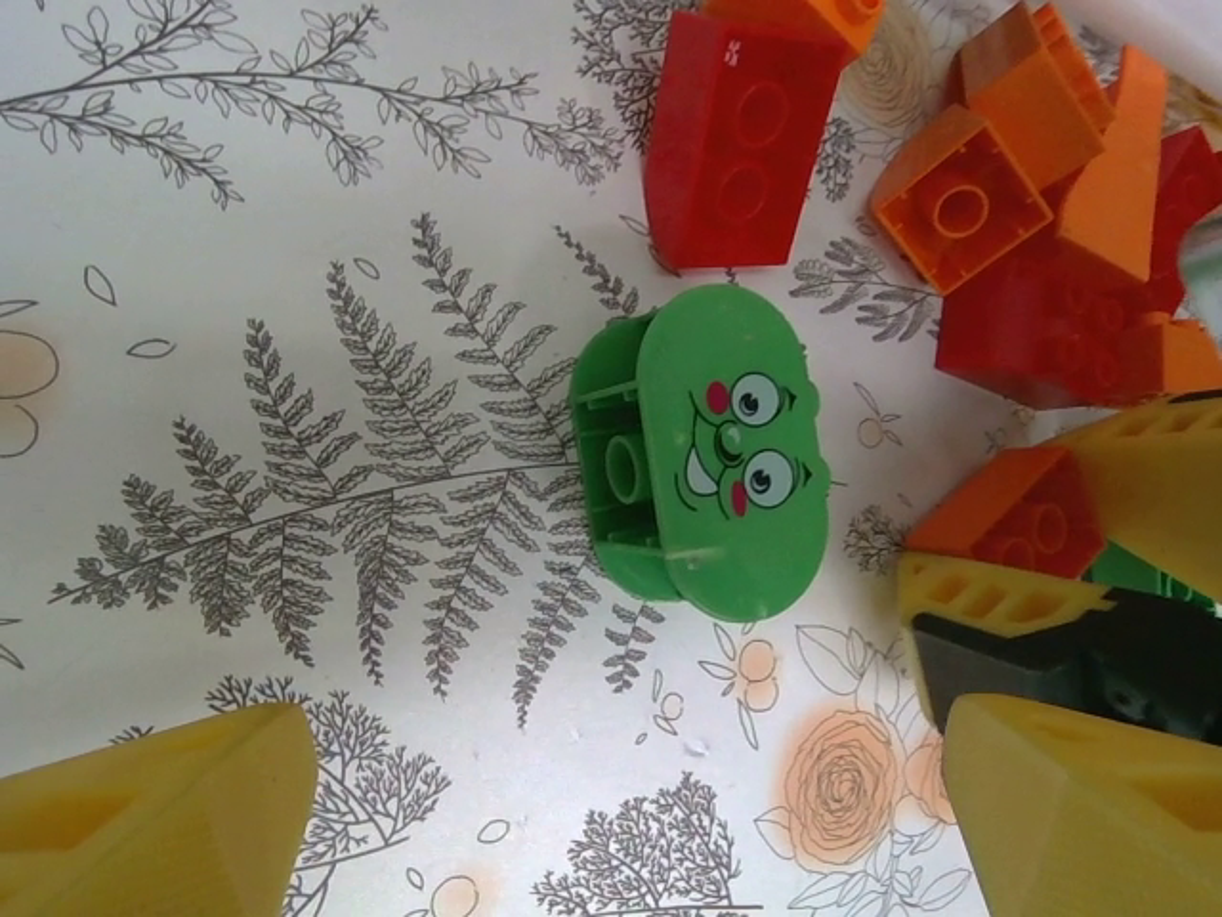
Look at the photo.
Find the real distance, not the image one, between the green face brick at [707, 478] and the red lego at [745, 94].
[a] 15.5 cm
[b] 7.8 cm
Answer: b
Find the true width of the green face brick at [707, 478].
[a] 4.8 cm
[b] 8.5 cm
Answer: a
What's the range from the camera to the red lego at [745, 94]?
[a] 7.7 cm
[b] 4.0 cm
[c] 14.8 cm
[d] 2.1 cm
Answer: c
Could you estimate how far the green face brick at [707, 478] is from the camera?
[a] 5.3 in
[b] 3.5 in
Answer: a
